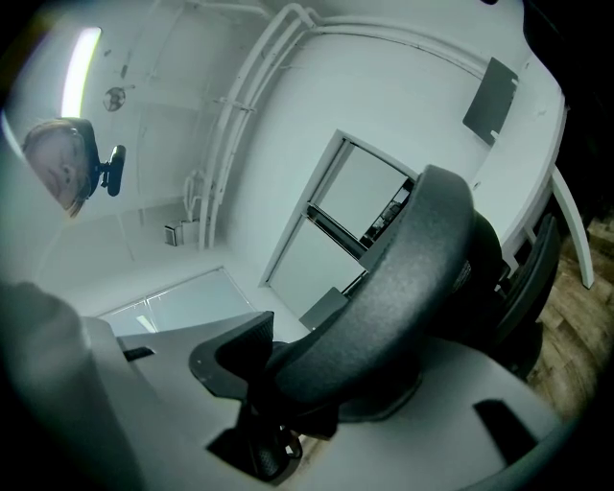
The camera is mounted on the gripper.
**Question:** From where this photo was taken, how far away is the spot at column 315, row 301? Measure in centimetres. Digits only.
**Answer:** 168.3

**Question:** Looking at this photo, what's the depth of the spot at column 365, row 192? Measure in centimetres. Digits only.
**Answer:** 115.2

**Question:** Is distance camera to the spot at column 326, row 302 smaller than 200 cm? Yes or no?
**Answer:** yes

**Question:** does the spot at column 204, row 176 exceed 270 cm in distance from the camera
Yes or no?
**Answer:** no

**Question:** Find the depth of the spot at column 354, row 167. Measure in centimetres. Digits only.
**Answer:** 114.1

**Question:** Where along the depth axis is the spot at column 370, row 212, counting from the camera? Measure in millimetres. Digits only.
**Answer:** 1168

